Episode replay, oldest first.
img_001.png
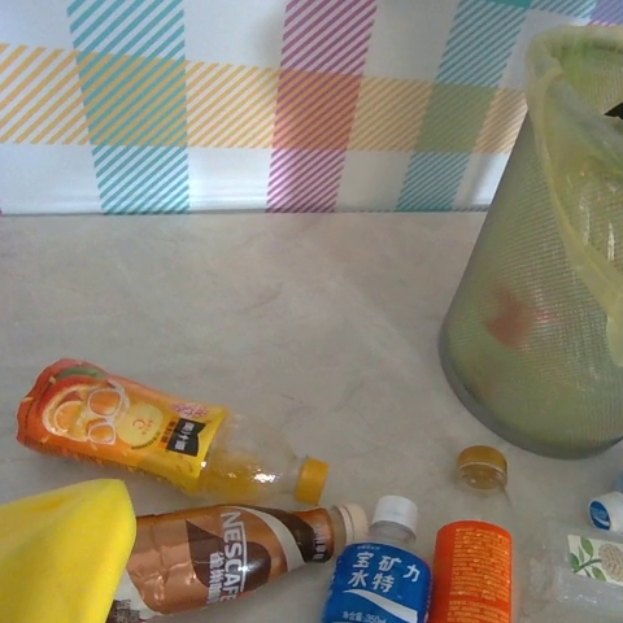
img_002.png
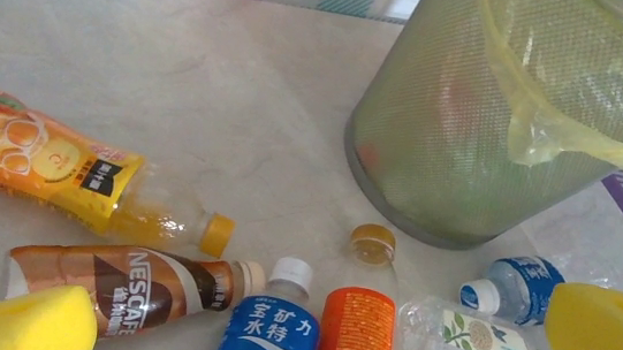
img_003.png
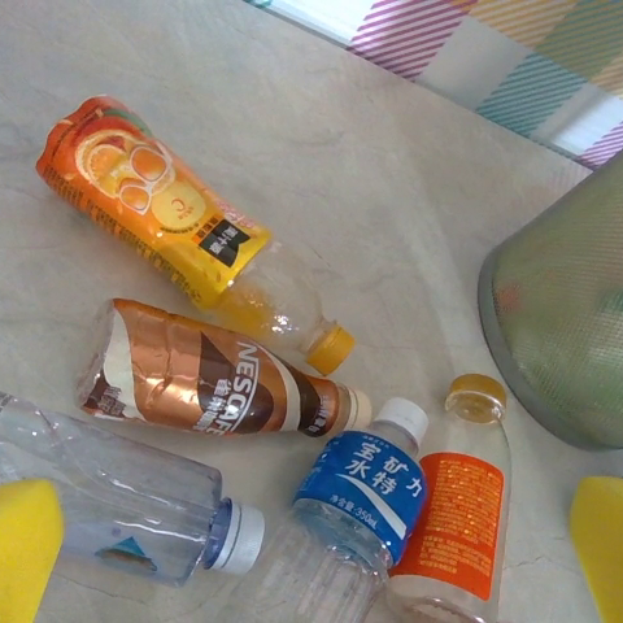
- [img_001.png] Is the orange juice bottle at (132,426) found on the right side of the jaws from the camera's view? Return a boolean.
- false
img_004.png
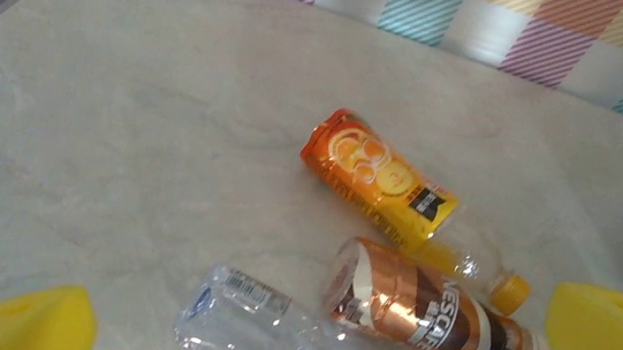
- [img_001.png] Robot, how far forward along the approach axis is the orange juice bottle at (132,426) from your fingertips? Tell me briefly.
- 19.6 centimetres more.
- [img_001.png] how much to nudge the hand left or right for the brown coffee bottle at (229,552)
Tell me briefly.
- Approximately 9.0 centimetres to the left.
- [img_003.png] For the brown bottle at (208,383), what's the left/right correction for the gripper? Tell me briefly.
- That's 4.9 centimetres to the left.
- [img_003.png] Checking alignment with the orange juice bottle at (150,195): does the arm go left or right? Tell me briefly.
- Confirmed: left.
